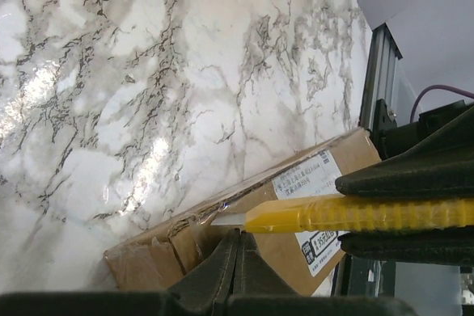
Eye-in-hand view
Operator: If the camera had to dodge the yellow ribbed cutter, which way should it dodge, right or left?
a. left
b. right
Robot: a. left
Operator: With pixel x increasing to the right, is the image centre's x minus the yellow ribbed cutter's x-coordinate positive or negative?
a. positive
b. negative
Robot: b. negative
